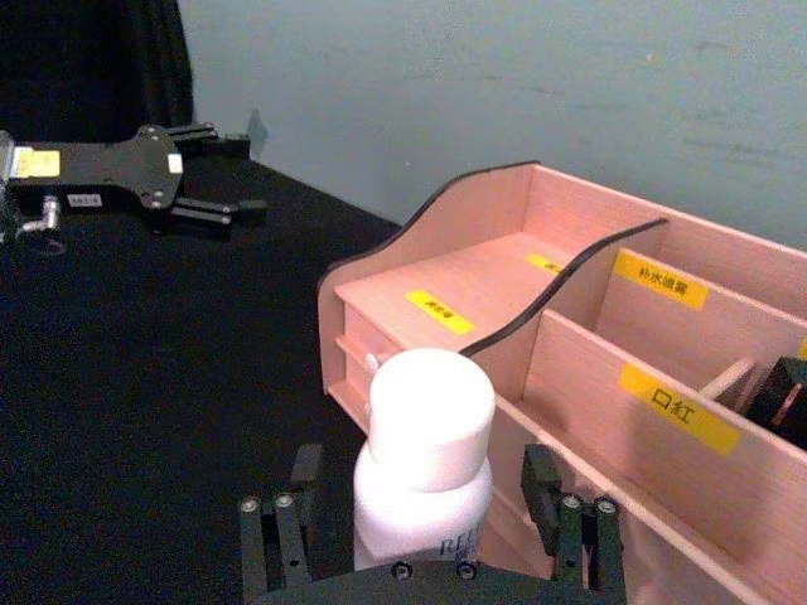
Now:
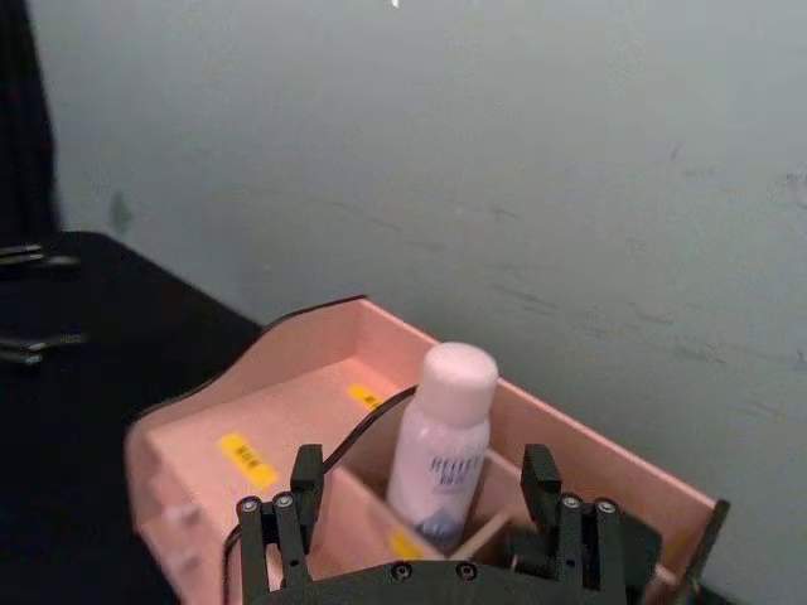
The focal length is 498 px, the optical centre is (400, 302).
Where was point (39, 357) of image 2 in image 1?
[229, 219]
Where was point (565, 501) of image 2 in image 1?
on the gripper
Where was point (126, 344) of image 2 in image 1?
[280, 243]
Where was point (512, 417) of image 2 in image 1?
[736, 268]
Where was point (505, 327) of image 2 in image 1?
[700, 189]
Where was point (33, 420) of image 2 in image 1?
[213, 302]
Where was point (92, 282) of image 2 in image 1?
[239, 194]
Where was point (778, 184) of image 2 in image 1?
out of view
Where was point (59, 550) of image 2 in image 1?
[259, 403]
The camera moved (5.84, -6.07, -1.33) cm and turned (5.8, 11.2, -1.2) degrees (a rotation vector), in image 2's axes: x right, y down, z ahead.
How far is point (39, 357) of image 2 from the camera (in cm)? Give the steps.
Same point in image 1: (229, 219)
Lens distortion: small
With the camera's turn undone = (229, 219) rotated by (-5.8, -11.2, 1.2) degrees = (115, 260)
Parallax in y = 260 - 357 = -97 px
Pixels from centre = 260 - 302 = -42 px
Depth = (focal length × move down - pixels from centre × move ahead) / parallax = (498 × (-6.07) - (-42) × (-1.33)) / (-97) = (-3022.86 - 55.86) / (-97) = -3078.72 / (-97) = 31.7 cm
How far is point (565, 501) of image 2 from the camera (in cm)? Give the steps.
Same point in image 1: it moves with the camera, so can't triangulate
Depth ≈ 13.7 cm
